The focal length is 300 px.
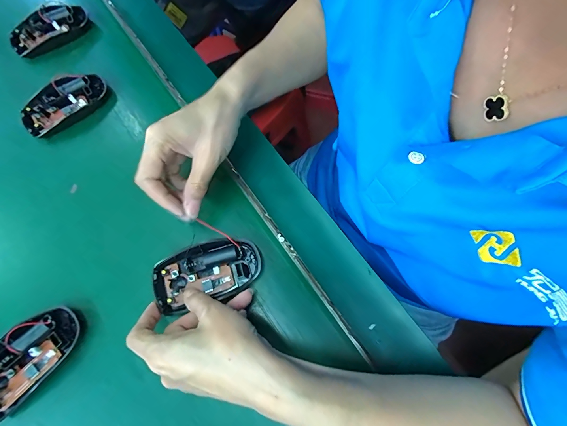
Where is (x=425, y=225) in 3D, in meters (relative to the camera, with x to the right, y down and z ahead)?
(0.100, 0.008, 0.211)

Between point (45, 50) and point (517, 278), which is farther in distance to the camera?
point (45, 50)

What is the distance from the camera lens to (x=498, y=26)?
142 mm

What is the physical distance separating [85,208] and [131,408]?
0.226 meters

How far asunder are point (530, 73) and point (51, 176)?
453 millimetres

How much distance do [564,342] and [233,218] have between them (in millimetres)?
284

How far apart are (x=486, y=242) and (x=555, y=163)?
0.077 m

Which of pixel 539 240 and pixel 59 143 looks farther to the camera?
pixel 59 143

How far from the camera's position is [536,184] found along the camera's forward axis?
0.392 ft

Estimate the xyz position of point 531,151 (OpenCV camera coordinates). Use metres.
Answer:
(0.106, -0.026, 0.129)

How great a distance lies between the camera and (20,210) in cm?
35.4

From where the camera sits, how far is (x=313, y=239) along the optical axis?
0.322 m

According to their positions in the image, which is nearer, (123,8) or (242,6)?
(123,8)

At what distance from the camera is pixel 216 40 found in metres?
0.763

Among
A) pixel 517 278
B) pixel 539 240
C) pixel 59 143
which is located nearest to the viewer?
pixel 539 240

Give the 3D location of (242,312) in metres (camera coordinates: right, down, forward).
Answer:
(-0.037, 0.091, 0.276)

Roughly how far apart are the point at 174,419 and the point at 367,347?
0.190m

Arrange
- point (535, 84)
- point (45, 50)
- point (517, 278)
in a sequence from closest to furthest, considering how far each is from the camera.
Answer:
point (535, 84), point (517, 278), point (45, 50)

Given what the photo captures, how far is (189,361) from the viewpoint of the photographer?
21.0 centimetres

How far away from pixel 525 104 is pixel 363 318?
0.210 meters

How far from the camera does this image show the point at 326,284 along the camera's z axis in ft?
0.988

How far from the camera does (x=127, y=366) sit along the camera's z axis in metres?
0.296

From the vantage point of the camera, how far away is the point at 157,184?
0.266 meters
